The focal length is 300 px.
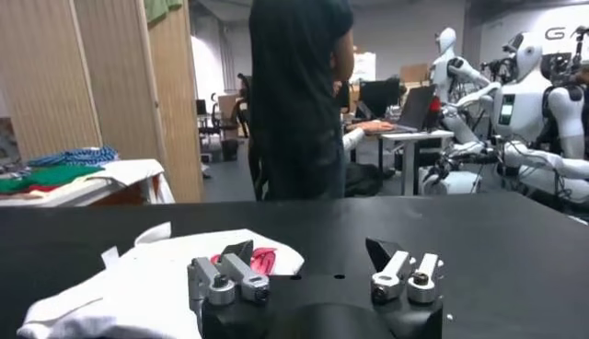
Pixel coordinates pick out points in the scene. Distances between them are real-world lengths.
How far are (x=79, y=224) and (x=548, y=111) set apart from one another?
2.039 m

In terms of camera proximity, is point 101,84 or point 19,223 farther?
point 101,84

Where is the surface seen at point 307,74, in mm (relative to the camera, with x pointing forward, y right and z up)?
(932, 34, 308)

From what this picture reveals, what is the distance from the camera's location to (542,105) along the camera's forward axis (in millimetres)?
1575

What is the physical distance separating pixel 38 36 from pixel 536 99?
2.942m

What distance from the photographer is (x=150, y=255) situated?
39.4 cm

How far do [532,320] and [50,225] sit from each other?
2.722 feet

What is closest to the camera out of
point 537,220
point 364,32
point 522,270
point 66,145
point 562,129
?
point 522,270

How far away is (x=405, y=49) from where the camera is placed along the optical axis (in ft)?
16.898

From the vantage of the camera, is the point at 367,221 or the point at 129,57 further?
the point at 129,57

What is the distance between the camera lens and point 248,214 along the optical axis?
627 mm

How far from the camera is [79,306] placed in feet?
1.046

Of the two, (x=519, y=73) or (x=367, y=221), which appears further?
(x=519, y=73)

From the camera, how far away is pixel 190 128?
8.964 feet

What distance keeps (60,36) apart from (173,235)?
2.149 m

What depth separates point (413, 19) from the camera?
505.2 centimetres

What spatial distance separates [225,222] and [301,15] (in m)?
0.649

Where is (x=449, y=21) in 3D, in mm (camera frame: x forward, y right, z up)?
(5042, 2562, 2558)

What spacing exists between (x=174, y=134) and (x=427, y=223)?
2.405 meters

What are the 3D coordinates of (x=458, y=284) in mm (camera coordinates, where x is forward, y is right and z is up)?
(372, 200, -135)

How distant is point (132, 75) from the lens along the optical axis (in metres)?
2.183

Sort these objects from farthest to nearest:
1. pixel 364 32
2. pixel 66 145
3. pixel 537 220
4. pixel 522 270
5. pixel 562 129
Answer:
pixel 364 32, pixel 66 145, pixel 562 129, pixel 537 220, pixel 522 270

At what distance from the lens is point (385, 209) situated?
60.6cm
